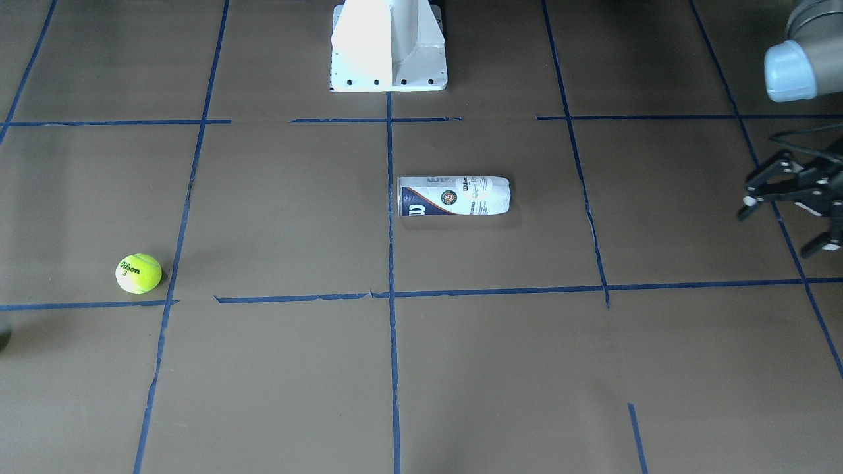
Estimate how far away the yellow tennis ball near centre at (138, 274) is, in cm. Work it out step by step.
True size ≈ 6.9 cm
Edges: (138, 254), (138, 293)
Apparent size = 293 − 254 = 39 px
Focal length ≈ 450 px
Distance = focal length × true size / apparent size = 450 × 6.9 / 39 = 79.6 cm
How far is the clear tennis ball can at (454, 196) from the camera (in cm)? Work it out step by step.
True size ≈ 21.5 cm
Edges: (397, 196), (511, 196)
Apparent size = 511 − 397 = 114 px
Distance = focal length × true size / apparent size = 450 × 21.5 / 114 = 84.9 cm
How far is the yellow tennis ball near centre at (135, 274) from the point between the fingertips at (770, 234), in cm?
97.5
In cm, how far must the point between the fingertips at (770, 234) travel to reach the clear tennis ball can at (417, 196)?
54.0
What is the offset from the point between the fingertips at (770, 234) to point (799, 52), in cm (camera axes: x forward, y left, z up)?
-6.9, 1.8, 22.2
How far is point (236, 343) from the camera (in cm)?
78.4
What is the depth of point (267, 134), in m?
0.964
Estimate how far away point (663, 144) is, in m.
1.007
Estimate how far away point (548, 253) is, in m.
0.883
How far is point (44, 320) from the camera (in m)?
0.783
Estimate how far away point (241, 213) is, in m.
0.884
